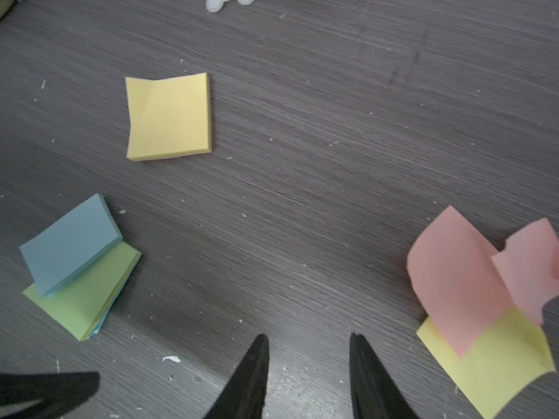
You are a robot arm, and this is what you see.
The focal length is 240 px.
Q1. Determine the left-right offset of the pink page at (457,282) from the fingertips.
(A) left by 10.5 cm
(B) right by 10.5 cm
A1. B

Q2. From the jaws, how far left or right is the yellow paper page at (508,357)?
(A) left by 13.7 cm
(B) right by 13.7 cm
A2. B

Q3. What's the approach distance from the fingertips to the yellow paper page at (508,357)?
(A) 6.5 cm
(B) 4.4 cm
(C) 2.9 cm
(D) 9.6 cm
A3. B

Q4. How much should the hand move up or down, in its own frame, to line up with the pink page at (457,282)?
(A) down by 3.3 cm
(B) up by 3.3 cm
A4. A

